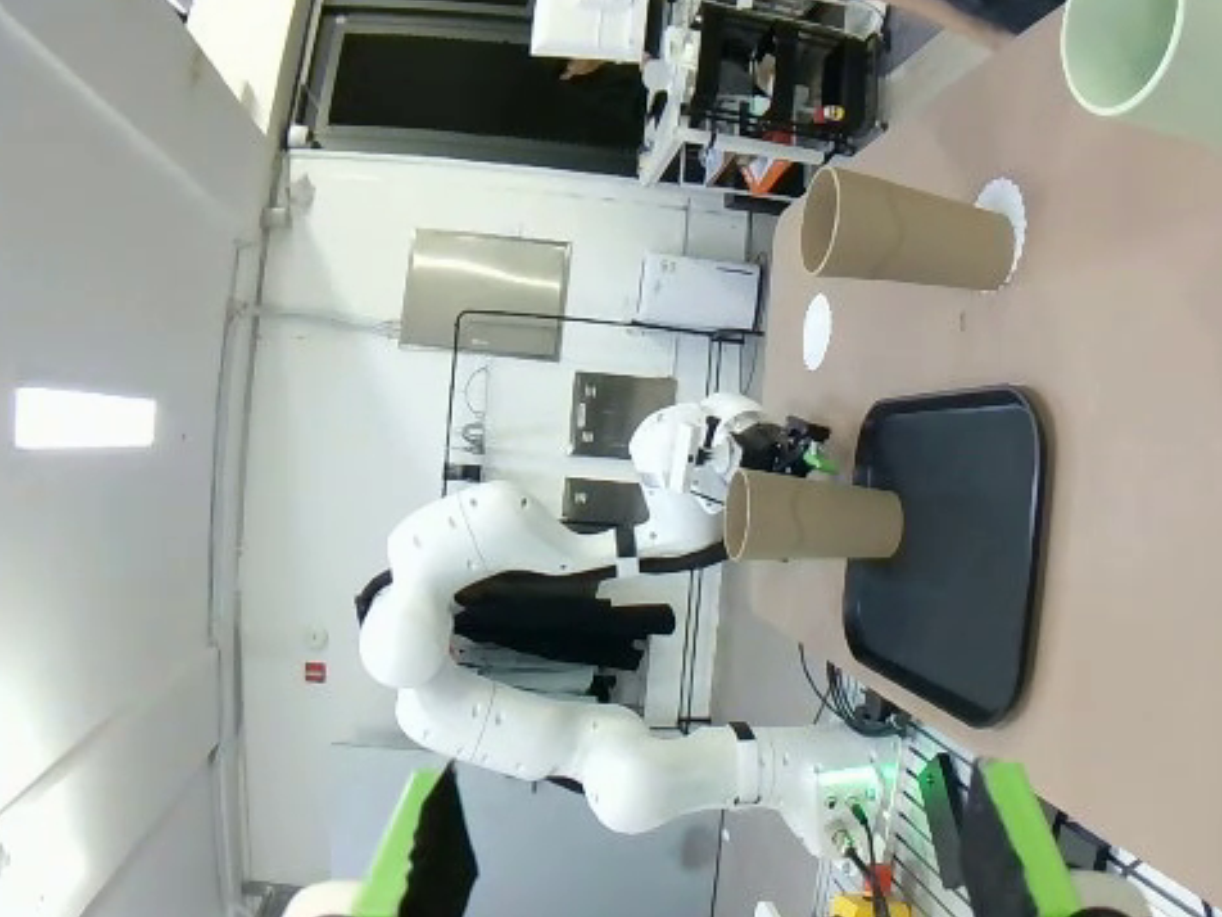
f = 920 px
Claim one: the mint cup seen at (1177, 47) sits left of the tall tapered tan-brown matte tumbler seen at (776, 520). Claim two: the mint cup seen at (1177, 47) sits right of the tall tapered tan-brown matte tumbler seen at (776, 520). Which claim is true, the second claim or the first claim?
the second claim
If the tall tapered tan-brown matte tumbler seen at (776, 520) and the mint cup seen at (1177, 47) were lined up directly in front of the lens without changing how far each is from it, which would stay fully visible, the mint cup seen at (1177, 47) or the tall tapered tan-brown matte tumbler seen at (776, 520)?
the mint cup
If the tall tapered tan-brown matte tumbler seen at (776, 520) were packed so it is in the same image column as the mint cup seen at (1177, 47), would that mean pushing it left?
no
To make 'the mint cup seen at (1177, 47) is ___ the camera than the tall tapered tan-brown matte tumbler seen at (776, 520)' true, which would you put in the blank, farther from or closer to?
closer to
